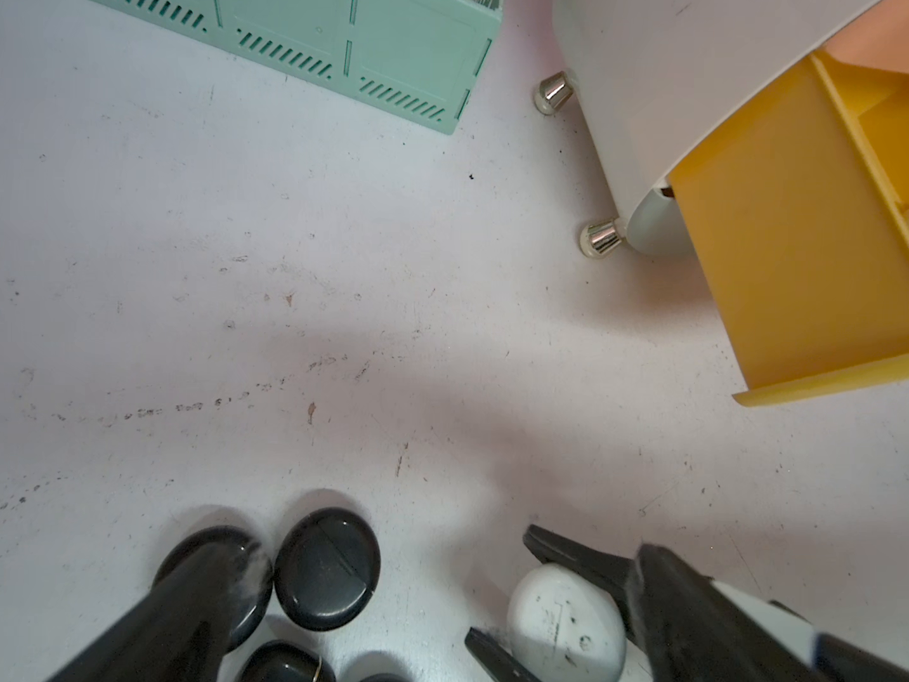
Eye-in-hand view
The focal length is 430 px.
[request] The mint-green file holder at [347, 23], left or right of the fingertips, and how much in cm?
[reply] Probably 5.0 cm left.
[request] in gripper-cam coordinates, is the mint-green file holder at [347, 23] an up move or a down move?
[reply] Up, as the camera sees it.
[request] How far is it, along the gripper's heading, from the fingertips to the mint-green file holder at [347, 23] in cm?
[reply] 24.3 cm in the pointing direction.
